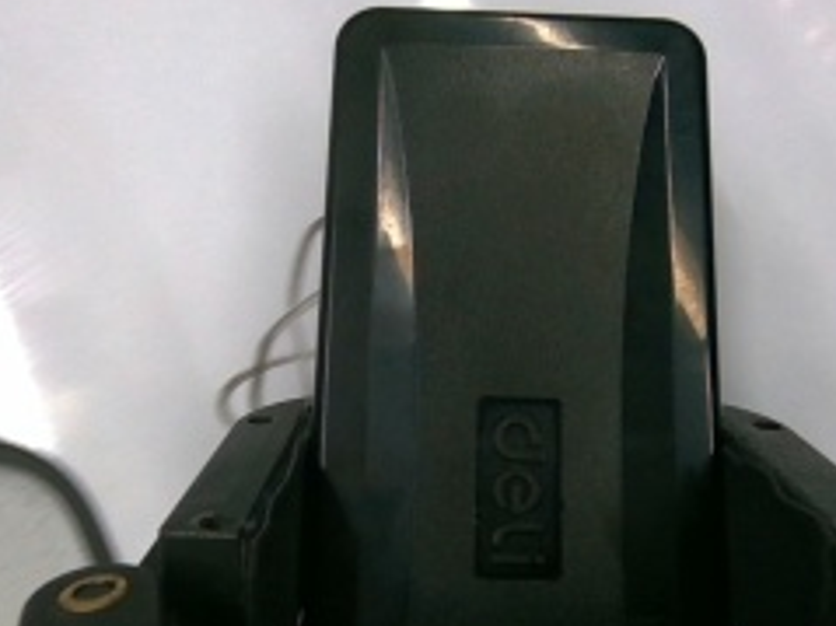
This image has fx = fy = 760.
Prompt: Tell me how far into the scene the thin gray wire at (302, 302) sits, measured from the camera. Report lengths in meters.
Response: Roughly 0.121 meters

